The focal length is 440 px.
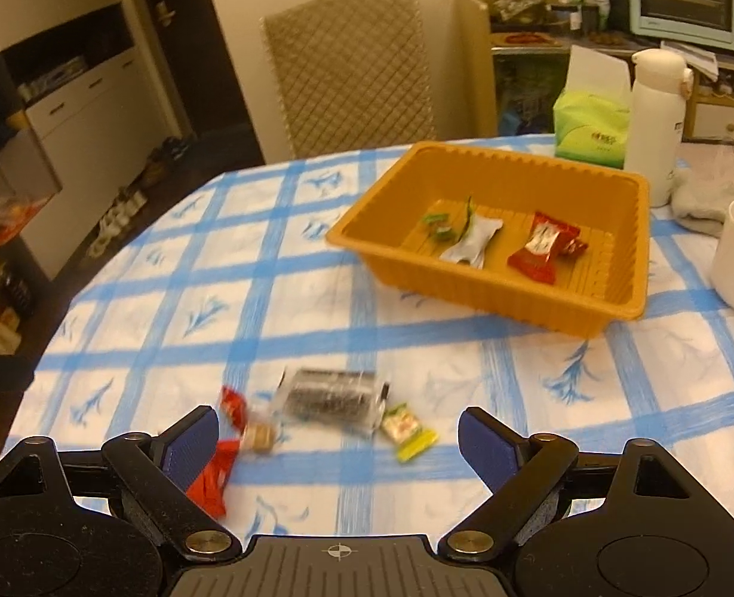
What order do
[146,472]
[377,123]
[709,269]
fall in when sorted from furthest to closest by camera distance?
[377,123] > [709,269] > [146,472]

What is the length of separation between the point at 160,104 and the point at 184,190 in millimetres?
912

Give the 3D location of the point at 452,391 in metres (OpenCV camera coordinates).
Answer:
(0.066, 0.071, 0.335)

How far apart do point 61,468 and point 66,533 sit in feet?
0.077

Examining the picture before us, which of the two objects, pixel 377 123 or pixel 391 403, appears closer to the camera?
pixel 391 403

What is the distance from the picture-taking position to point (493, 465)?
10.4 cm

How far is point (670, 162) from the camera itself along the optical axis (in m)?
0.412

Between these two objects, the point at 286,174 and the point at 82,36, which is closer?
the point at 286,174

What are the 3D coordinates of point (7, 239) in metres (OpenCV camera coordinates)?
(-1.723, -0.294, 1.624)

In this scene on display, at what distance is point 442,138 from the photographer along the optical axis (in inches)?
57.40

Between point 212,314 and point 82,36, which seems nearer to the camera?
point 212,314

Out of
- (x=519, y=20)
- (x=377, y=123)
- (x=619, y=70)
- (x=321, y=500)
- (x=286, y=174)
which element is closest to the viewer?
(x=321, y=500)

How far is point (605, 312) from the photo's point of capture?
0.924 feet

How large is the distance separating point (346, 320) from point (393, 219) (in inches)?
4.91

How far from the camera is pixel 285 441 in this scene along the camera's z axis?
1.068 feet

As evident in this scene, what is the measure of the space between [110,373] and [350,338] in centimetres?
25.9

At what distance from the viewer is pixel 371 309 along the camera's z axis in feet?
1.359

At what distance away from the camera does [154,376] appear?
15.64 inches

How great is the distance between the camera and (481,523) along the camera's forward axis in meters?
0.063

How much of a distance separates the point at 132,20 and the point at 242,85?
1937 millimetres

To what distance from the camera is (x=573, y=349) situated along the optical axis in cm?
34.0

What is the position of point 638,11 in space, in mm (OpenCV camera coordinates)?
(702, -726, 803)

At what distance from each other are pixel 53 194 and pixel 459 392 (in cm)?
234.3
